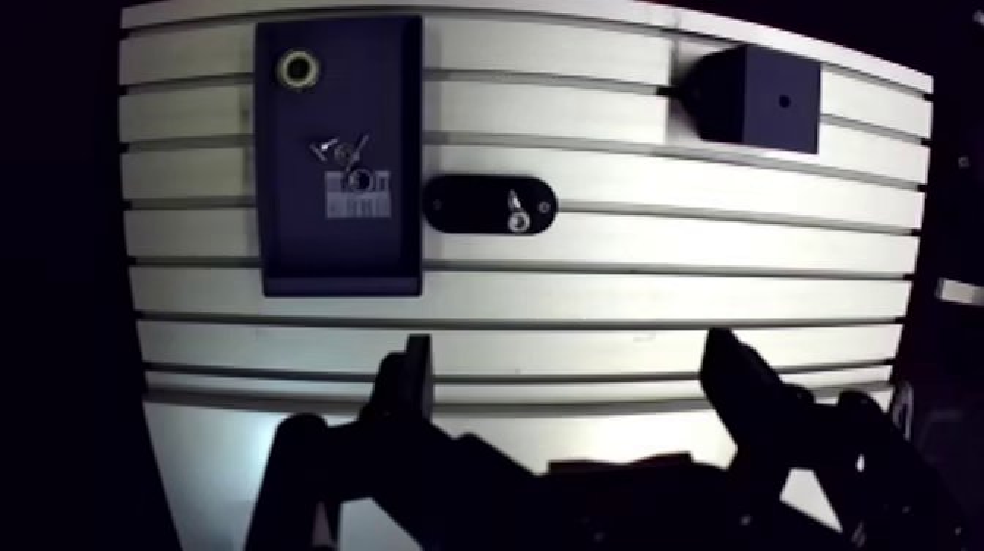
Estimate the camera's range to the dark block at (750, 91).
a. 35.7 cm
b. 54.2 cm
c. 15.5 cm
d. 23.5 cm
a. 35.7 cm

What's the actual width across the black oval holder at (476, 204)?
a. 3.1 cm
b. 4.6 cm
b. 4.6 cm

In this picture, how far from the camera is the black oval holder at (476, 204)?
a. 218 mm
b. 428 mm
b. 428 mm

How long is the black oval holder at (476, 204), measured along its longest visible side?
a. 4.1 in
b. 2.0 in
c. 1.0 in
a. 4.1 in

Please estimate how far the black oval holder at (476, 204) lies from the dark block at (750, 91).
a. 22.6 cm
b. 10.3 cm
a. 22.6 cm

